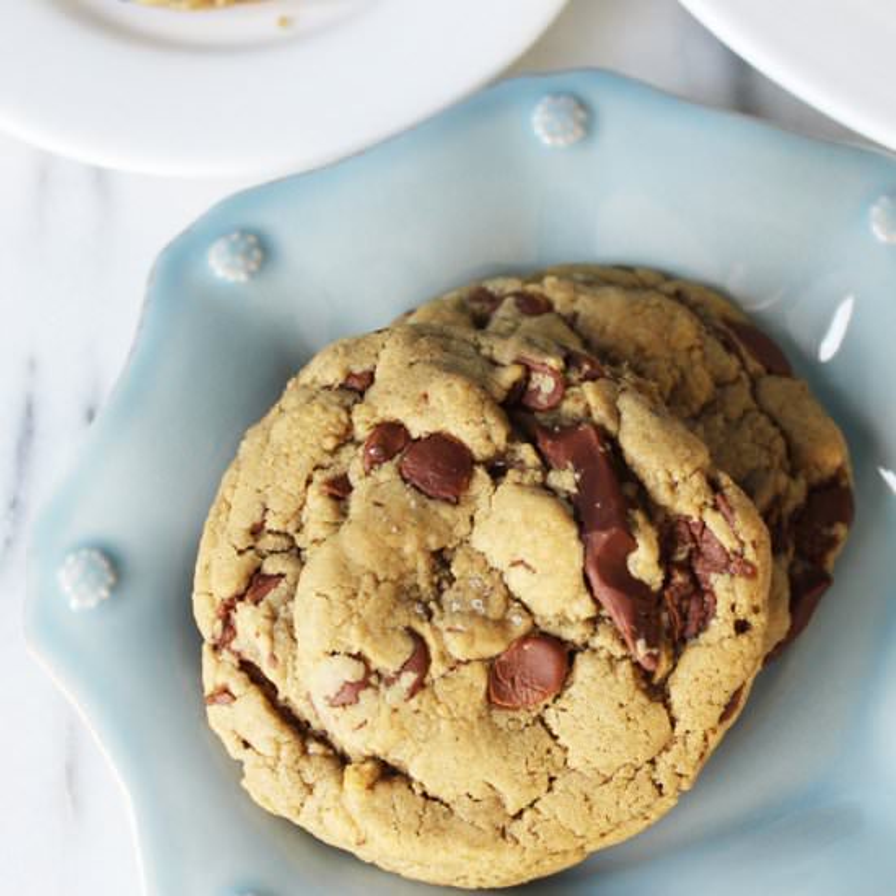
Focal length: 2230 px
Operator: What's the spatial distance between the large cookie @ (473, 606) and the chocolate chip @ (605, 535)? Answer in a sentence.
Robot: The Euclidean distance from the large cookie @ (473, 606) to the chocolate chip @ (605, 535) measures 2.5 cm.
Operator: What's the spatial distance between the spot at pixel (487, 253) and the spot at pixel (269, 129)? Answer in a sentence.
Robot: The Euclidean distance from the spot at pixel (487, 253) to the spot at pixel (269, 129) measures 4.7 cm.
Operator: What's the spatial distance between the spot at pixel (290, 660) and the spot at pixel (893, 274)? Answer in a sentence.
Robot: The Euclidean distance from the spot at pixel (290, 660) to the spot at pixel (893, 274) measures 13.7 cm.
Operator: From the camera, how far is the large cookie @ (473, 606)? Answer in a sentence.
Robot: Relative to the camera, the large cookie @ (473, 606) sits at a depth of 36.2 cm.
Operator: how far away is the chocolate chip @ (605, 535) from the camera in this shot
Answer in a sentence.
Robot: The chocolate chip @ (605, 535) has a depth from the camera of 35.4 cm.
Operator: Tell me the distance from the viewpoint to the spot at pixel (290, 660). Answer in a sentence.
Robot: The distance from the camera to the spot at pixel (290, 660) is 36.6 cm.
